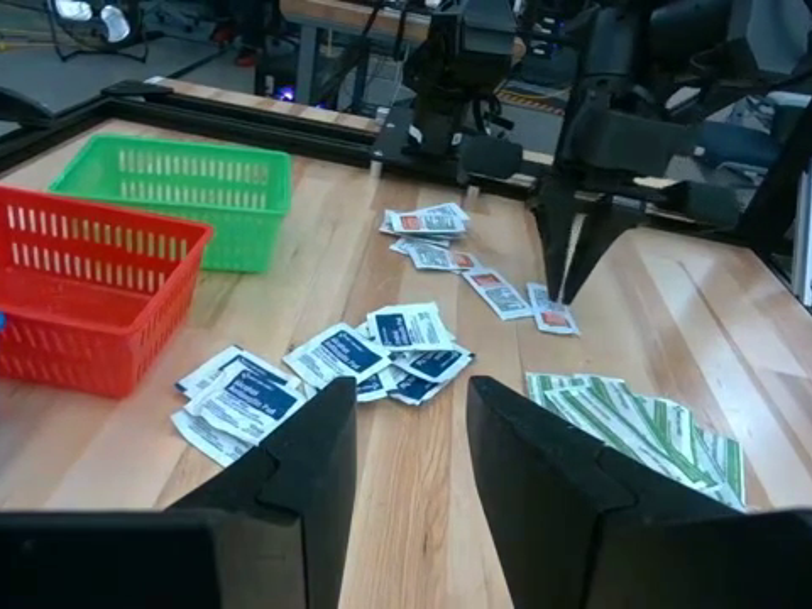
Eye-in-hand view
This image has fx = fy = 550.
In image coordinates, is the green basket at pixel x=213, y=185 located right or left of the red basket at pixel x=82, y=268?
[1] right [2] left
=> 1
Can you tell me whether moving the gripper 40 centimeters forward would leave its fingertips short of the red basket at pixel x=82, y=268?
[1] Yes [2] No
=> 2
